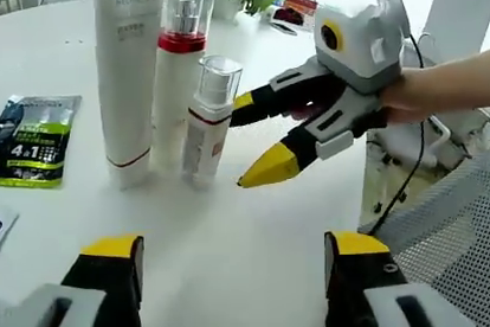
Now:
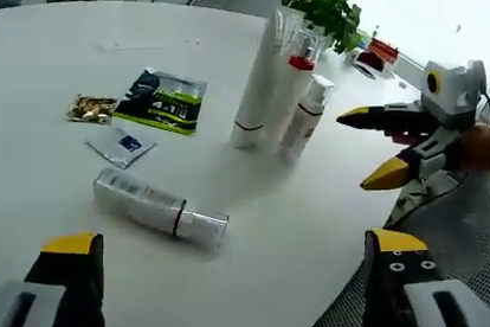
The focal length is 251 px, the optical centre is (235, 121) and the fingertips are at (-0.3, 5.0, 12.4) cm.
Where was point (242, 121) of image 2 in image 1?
[111, 154]
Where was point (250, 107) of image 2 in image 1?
[114, 134]
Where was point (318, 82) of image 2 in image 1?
[212, 70]
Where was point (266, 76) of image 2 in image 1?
[120, 80]
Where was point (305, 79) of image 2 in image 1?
[194, 68]
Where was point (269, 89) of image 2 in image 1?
[133, 97]
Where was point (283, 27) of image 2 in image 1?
out of view
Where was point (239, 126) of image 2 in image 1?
[110, 161]
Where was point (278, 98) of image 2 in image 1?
[160, 104]
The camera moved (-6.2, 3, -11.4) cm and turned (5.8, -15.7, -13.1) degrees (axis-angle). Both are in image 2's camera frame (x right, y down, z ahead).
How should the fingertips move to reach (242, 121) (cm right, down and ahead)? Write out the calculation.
Match in image 1: (111, 154)
Lens distortion: too large to triangulate
Depth ≈ 31.8 cm
Right of the camera = (x - centre x) · depth / focal length = (242 - 235) · 31.8 / 251 = 0.9 cm
Down from the camera = (y - centre y) · depth / focal length = (121 - 121) · 31.8 / 251 = 0.0 cm
From the fingertips = (right, down, depth) - fingertips = (0.9, 0.0, 31.8) - (-0.3, 5.0, 12.4) = (1.2, -5.0, 19.4) cm
Would the fingertips close on that exact spot? no
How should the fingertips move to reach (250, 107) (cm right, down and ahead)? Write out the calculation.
Match in image 1: (114, 134)
Lens distortion: too large to triangulate
Depth ≈ 30.5 cm
Right of the camera = (x - centre x) · depth / focal length = (250 - 235) · 30.5 / 251 = 1.8 cm
Down from the camera = (y - centre y) · depth / focal length = (107 - 121) · 30.5 / 251 = -1.7 cm
From the fingertips = (right, down, depth) - fingertips = (1.8, -1.7, 30.5) - (-0.3, 5.0, 12.4) = (2.1, -6.7, 18.1) cm
Would the fingertips close on that exact spot? no
